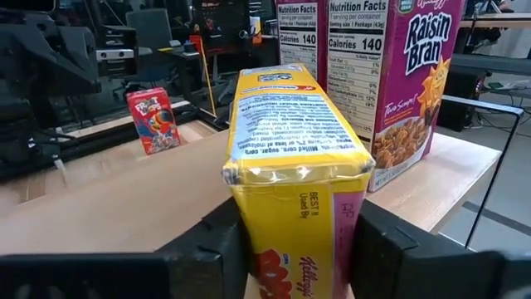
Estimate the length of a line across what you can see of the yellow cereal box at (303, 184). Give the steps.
True span ~ 3.9 cm
Opposite edges: (221, 171), (364, 195)
Apparent span = sqrt((364 - 221)**2 + (195 - 171)**2) = 145 px
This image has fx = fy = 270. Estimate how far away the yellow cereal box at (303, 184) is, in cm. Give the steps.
Depth = focal length * true span / apparent span = 270 * 3.9 / 145 = 7.3 cm
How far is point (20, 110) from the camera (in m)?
0.484
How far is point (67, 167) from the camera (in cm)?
52.6
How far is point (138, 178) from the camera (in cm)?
20.0
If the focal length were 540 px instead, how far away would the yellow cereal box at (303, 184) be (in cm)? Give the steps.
Depth = focal length * true span / apparent span = 540 * 3.9 / 145 = 14.5 cm
